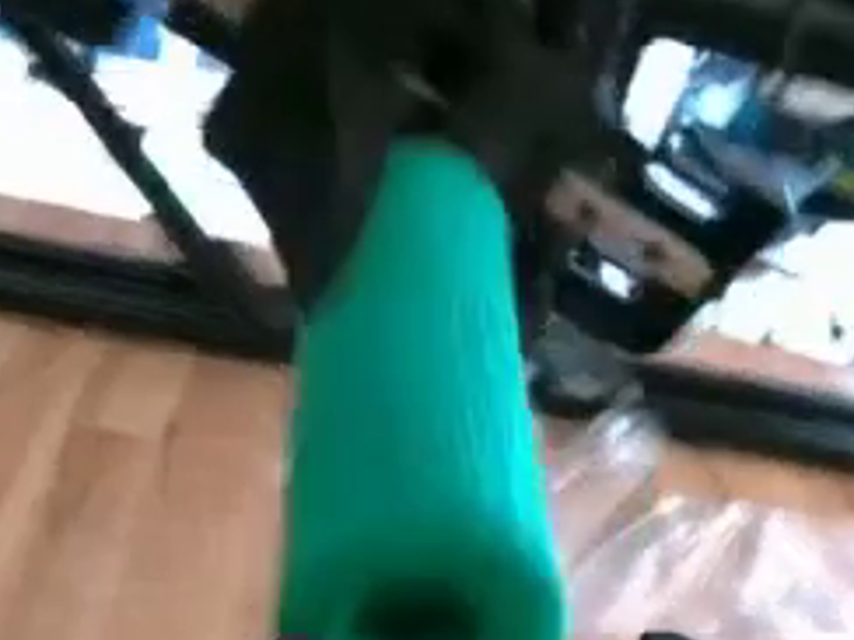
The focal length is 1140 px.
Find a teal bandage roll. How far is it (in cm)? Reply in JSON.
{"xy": [421, 561], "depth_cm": 12.8}
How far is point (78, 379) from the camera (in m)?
0.576
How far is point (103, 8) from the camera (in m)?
0.244
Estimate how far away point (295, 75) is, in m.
0.225
